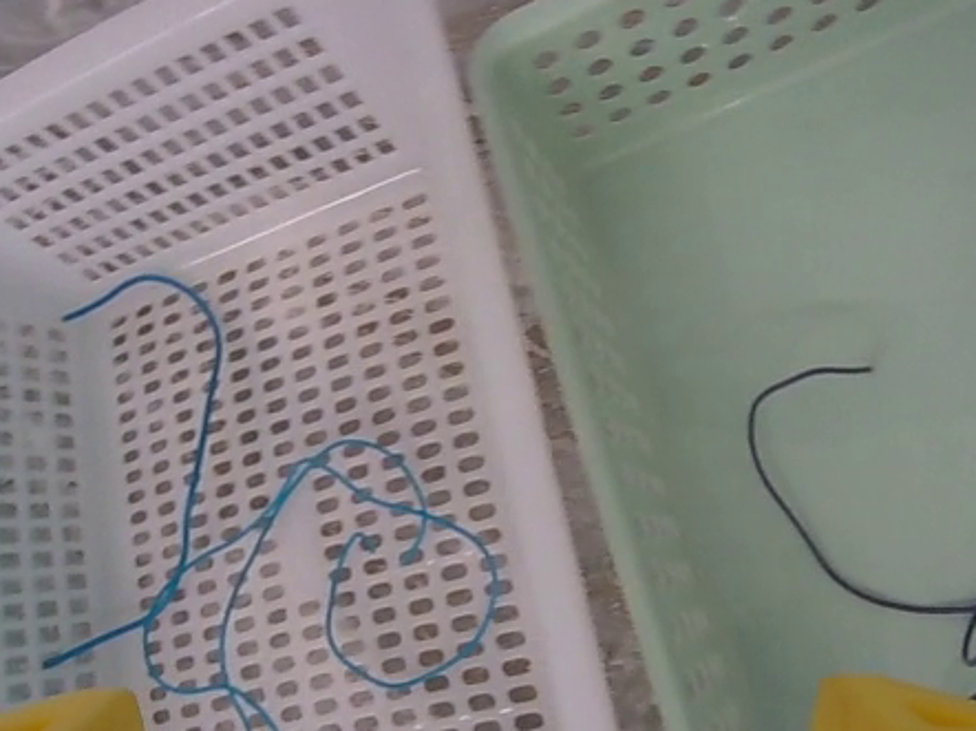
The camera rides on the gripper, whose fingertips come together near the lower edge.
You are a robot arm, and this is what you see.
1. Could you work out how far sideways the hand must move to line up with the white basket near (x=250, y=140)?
About 8.4 cm to the left, I think.
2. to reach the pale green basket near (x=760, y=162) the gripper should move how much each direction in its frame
10.6 cm to the right, 1.6 cm up and 24.6 cm forward from the fingertips.
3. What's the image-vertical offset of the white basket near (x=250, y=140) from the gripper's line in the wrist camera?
2.0 cm up in the tool frame.
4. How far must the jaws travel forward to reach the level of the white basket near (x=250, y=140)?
27.4 cm along the approach axis.
